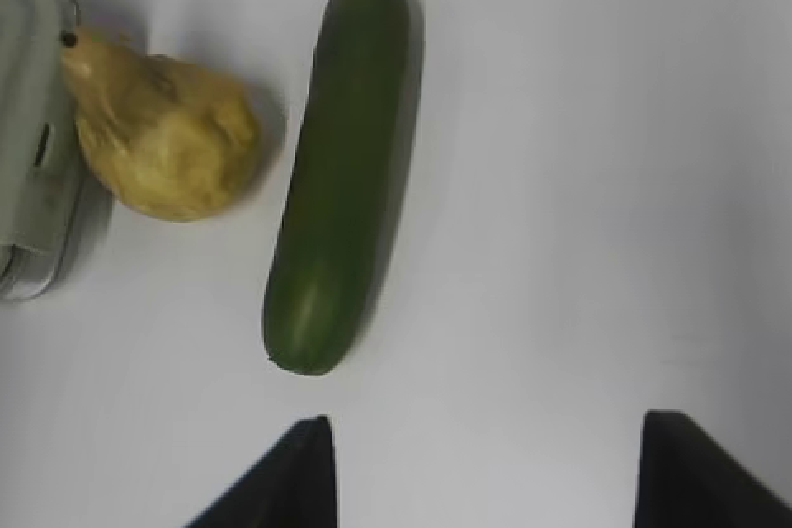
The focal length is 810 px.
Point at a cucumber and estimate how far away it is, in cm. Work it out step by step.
Pixel: (337, 167)
Opposite edges: (295, 161), (390, 181)
Size in pixels = sqrt((390 - 295)**2 + (181 - 161)**2) = 97 px
True size ~ 4.0 cm
Depth = focal length * true size / size in pixels = 810 * 4.0 / 97 = 33.4 cm
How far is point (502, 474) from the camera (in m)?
0.33
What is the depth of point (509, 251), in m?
0.35
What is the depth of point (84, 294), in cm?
37.8
